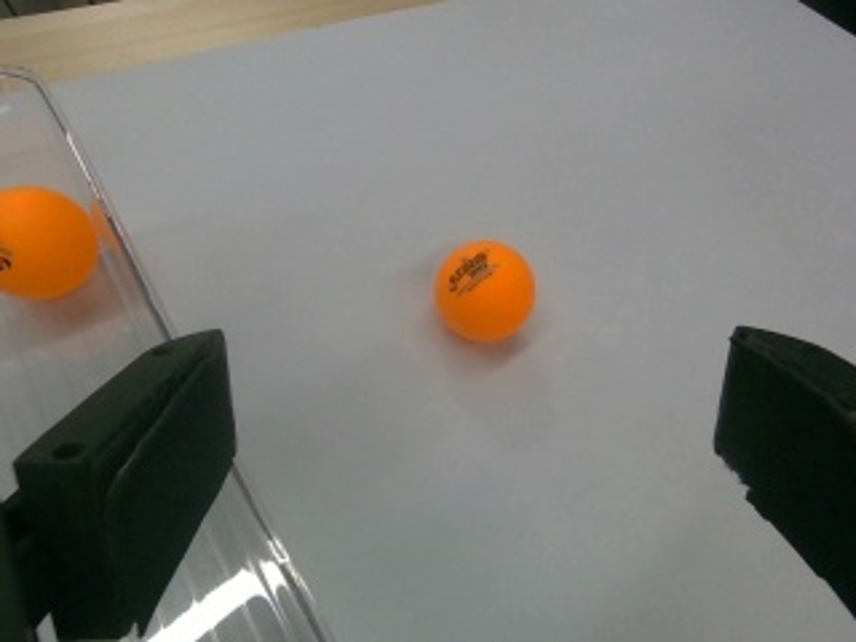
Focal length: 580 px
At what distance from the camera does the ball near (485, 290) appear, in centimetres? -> 21.6
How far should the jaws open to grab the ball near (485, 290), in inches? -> 1.5
